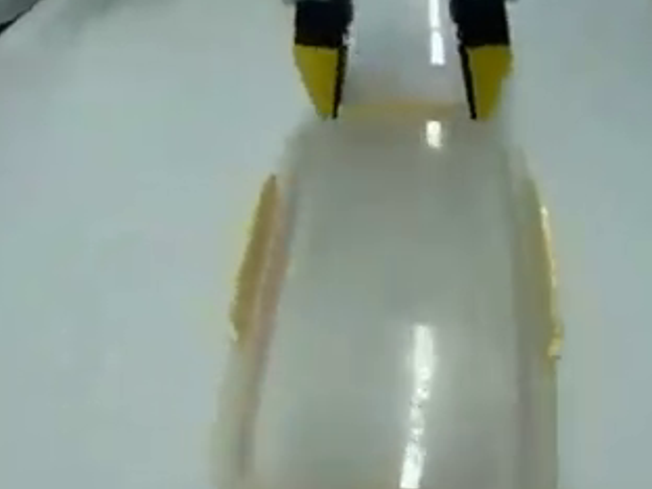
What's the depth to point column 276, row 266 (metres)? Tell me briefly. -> The depth is 0.178 meters.
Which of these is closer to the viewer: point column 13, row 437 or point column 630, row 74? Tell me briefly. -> The closer one is point column 13, row 437.
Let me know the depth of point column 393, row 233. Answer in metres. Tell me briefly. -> Estimated at 0.178 meters.
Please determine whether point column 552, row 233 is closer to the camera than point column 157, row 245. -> Yes
